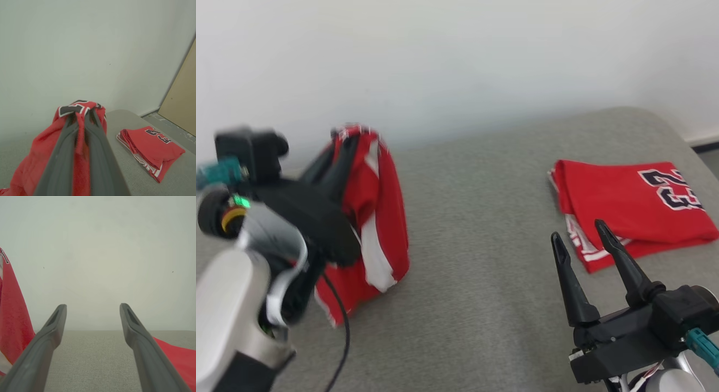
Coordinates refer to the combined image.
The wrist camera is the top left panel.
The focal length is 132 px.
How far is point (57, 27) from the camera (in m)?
0.446
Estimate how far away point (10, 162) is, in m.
0.339
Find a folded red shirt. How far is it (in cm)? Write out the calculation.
Pixel: (151, 146)
Edge pixels: (125, 129), (170, 165)
Size in the image = √((170 - 125)² + (165 - 129)²) = 58 px
True size ≈ 18.1 cm
Depth = focal length · true size / size in the image = 132 · 18.1 / 58 = 41.2 cm
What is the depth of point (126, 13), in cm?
58.1
